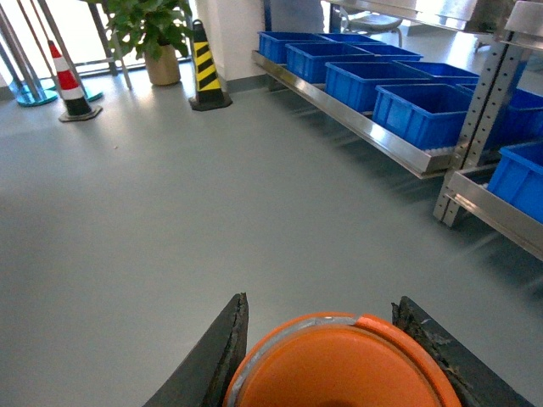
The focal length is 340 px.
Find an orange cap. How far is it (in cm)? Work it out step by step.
Pixel: (328, 359)
Edges: (243, 359), (433, 359)
Size in the image = 433 − 243 = 190 px
Physical size ≈ 3.9 cm
Depth = focal length × physical size ÷ size in the image = 340 × 3.9 ÷ 190 = 7.0 cm
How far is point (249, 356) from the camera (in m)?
0.07
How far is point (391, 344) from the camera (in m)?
0.07
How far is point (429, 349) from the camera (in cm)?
7.0
